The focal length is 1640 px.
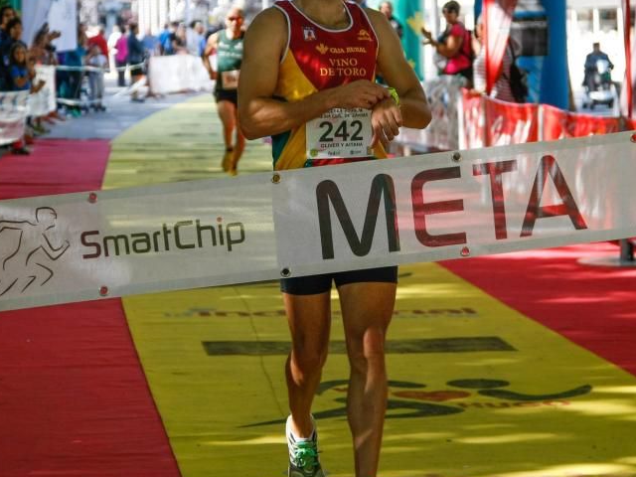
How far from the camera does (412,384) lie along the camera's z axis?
7.80 m

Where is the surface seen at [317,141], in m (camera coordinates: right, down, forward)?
(0.00, -0.31, 5.31)

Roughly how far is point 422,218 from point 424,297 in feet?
18.1

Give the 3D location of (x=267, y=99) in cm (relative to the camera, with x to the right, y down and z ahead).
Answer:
(-16, -45, 535)

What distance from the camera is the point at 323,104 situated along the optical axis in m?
5.17

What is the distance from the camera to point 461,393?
7.61 metres

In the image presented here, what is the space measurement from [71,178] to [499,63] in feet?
18.7

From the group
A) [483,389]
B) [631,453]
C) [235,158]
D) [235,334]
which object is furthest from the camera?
[235,158]

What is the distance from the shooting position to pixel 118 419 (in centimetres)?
704

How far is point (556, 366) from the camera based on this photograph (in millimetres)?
8281

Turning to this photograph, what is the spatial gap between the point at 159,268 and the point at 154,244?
76mm

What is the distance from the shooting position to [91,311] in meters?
10.2

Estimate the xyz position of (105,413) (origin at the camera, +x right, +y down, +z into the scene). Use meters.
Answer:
(-0.92, 0.76, 7.17)

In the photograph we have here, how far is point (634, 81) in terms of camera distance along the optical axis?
1304 centimetres

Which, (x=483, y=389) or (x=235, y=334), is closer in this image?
(x=483, y=389)

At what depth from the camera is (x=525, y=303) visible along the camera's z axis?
1045 cm

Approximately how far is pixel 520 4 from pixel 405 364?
11662mm

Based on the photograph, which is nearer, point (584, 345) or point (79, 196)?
point (79, 196)

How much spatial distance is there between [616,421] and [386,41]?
2.25 m

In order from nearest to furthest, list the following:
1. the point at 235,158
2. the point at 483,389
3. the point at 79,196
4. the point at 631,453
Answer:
the point at 79,196, the point at 631,453, the point at 483,389, the point at 235,158

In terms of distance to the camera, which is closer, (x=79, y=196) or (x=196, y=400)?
(x=79, y=196)

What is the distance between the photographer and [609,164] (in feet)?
18.2

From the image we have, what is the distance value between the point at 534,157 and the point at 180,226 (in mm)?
1216
